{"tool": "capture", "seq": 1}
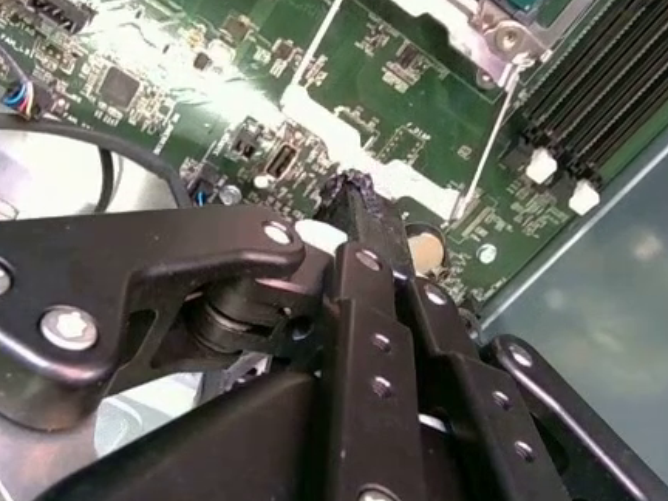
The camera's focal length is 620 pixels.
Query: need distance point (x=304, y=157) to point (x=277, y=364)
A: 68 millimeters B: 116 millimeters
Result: B: 116 millimeters
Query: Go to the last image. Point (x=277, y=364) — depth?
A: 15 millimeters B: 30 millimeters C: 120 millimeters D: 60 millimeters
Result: C: 120 millimeters
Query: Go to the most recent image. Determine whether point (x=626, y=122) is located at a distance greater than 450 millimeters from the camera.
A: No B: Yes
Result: A: No
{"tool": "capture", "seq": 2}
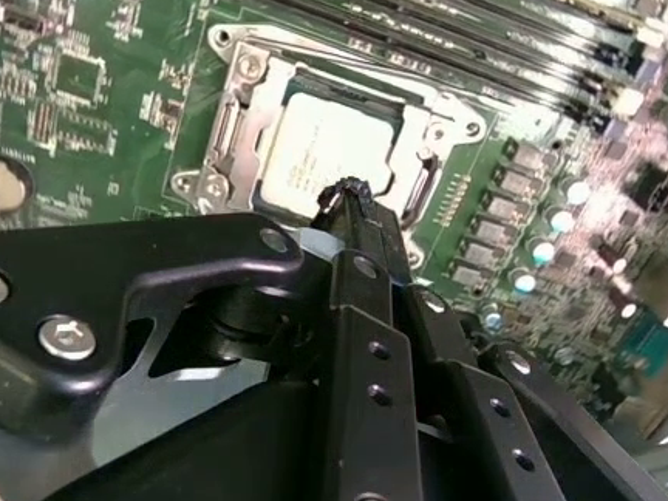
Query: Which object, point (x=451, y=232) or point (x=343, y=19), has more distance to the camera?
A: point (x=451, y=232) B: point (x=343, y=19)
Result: A: point (x=451, y=232)
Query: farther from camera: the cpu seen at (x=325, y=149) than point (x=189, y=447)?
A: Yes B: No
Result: A: Yes
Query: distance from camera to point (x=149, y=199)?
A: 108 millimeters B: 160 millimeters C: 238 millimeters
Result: C: 238 millimeters
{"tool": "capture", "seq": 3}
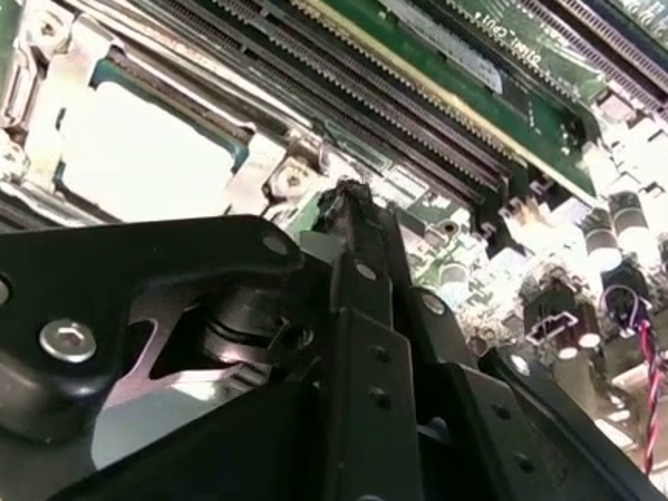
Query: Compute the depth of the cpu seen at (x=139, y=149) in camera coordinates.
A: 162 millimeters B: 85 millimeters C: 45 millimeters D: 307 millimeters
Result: A: 162 millimeters
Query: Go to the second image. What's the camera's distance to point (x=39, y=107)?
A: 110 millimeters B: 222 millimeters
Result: B: 222 millimeters
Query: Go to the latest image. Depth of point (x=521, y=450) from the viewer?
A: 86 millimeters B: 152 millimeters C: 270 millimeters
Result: A: 86 millimeters
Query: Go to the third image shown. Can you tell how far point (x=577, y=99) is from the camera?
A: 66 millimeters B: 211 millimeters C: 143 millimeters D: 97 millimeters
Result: C: 143 millimeters
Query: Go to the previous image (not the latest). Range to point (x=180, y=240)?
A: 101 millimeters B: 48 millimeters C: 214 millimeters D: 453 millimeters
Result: A: 101 millimeters
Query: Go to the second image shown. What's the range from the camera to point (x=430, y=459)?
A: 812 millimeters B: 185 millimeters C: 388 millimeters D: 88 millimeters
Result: D: 88 millimeters
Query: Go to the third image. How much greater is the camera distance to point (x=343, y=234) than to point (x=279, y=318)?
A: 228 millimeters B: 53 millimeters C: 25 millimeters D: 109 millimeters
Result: C: 25 millimeters
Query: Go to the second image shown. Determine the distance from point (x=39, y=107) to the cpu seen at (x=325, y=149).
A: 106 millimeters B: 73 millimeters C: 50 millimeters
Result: A: 106 millimeters
